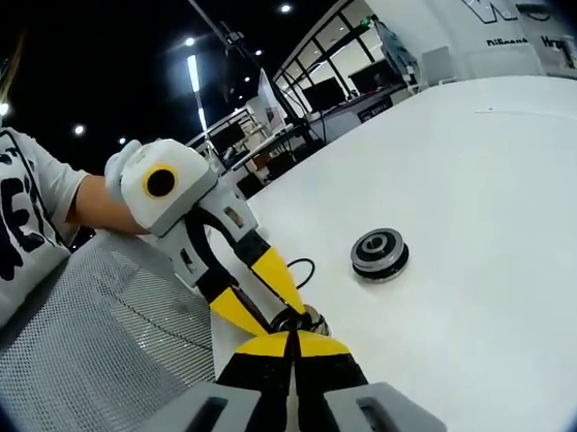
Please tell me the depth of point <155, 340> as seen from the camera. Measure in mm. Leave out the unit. 171
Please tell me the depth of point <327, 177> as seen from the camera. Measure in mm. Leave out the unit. 418
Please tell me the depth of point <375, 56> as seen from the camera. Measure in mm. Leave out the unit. 2145
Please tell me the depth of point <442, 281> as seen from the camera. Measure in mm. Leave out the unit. 110
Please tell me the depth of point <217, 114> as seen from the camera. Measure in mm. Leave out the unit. 3917
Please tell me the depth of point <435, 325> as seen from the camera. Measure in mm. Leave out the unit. 91
